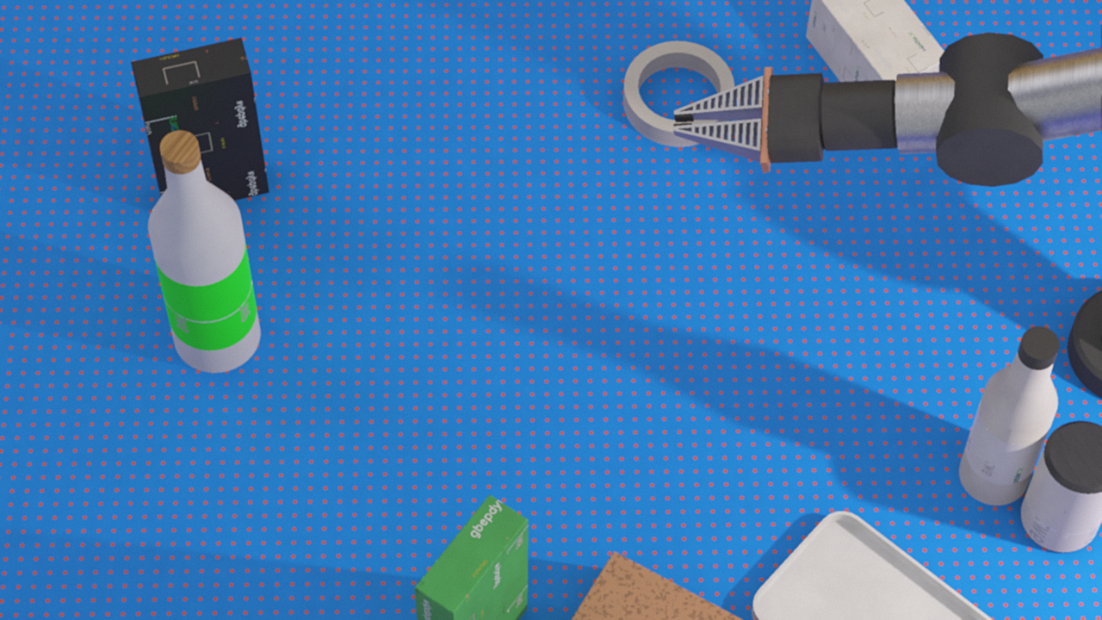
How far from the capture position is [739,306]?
7.695ft

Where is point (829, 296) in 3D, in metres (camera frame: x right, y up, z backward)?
(0.247, 0.012, -2.352)

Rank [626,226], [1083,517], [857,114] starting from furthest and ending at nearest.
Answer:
[626,226] → [1083,517] → [857,114]

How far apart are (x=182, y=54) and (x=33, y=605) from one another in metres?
0.478

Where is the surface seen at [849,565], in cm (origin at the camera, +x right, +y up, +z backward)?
(25.0, -21.4, -221.9)

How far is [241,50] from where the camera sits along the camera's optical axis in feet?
7.360

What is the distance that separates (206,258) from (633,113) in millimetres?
471

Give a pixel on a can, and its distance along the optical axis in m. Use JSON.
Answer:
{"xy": [1066, 489], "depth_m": 2.132}

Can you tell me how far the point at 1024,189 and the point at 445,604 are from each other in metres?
0.730

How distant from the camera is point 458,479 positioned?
2.258 m

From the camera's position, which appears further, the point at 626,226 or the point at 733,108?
the point at 626,226

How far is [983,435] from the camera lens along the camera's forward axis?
2.170m

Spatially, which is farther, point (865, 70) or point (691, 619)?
point (865, 70)

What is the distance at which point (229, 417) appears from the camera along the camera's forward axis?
2.285 metres

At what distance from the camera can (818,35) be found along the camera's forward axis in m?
2.464

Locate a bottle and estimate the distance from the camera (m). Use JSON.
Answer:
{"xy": [1012, 422], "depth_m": 2.128}

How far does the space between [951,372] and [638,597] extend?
14.37 inches

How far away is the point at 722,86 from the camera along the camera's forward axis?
95.80 inches

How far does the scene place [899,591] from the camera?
2208 mm
